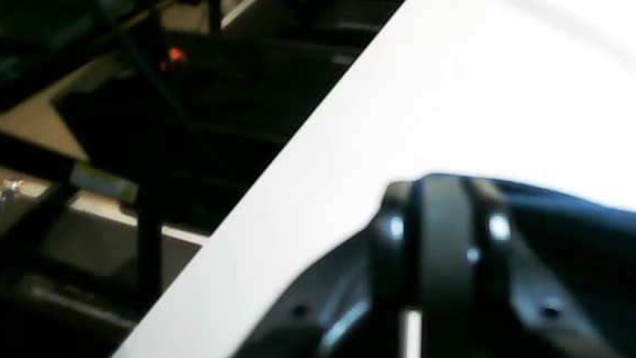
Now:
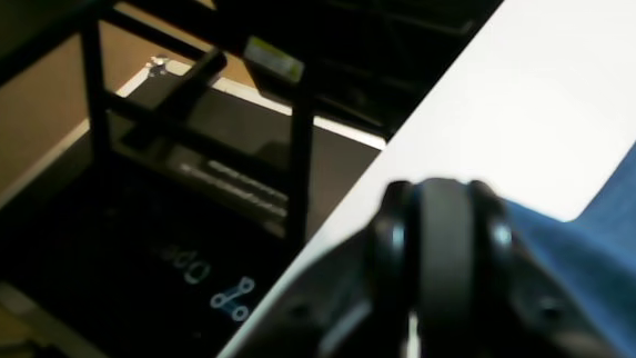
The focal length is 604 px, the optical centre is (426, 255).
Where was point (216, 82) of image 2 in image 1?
[75, 202]
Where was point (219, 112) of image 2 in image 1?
[75, 234]
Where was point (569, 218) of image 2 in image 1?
hidden
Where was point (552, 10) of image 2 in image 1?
[350, 128]
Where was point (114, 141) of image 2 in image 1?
out of view
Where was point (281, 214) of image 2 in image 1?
hidden
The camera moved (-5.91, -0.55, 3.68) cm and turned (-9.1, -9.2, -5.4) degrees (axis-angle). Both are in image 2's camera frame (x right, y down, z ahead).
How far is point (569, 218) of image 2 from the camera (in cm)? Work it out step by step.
In image 1: hidden, so can't triangulate
Estimated depth ≈ 31.6 cm
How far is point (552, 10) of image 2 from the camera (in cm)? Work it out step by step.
In image 1: (350, 128)
Lens distortion: small
Corrected for the turn = (350, 128) rotated by (9.1, 9.2, 5.4) degrees = (464, 22)
Parallax in x = 464 - 552 = -88 px
Pixels from centre = 464 - 426 = 38 px
Depth = (focal length × move right - pixels from centre × move ahead) / parallax = (604 × (-5.91) - 38 × 3.68) / (-88) = (-3569.64 - 139.84) / (-88) = -3709.48 / (-88) = 42.2 cm
